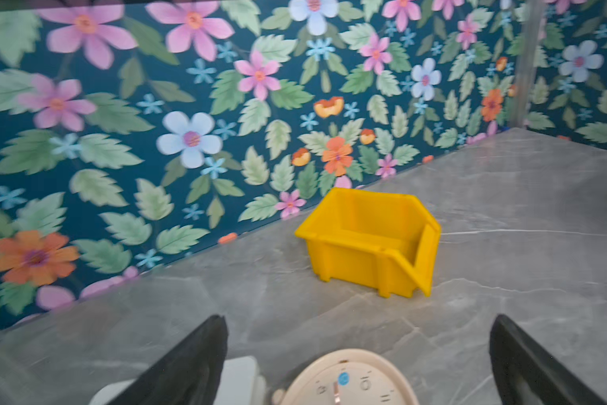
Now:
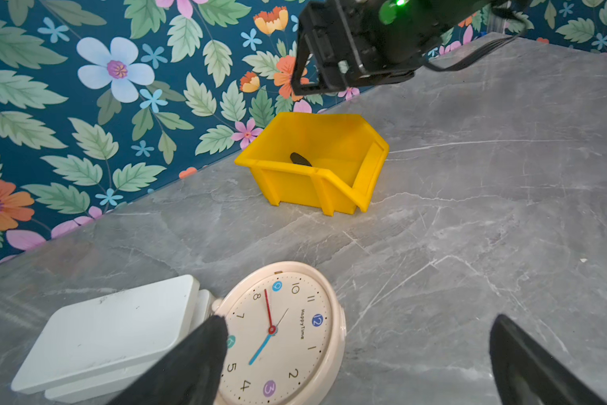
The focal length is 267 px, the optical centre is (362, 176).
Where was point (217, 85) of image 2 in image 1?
[273, 157]
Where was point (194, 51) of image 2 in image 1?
[259, 128]
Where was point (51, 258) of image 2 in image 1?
[79, 322]
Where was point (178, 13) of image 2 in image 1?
[254, 96]
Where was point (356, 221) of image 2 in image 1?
[414, 306]
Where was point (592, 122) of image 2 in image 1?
out of view
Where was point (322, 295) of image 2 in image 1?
[397, 394]
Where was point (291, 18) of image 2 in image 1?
[345, 105]
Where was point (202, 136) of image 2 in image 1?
[249, 203]
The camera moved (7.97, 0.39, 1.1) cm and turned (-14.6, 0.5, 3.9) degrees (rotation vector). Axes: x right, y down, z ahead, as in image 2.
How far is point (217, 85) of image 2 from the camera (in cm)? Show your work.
Match in image 1: (273, 157)
Lens distortion: small
Without the rotation = (273, 157) rotated by (14.6, -0.5, -3.9) degrees = (262, 92)
Shift in x = 262 - 217 = 45 px
Pixels from centre = 262 - 362 = -100 px
Depth = (focal length × move right - pixels from centre × move ahead) / shift = (267 × 7.97 - (-100) × 1.1) / 45 = (2127.99 - (-110)) / 45 = 2237.99 / 45 = 49.7 cm
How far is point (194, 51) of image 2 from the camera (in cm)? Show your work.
Match in image 1: (259, 128)
Lens distortion: small, but non-square pixels can throw off triangulation
Depth by eye ≈ 45.3 cm
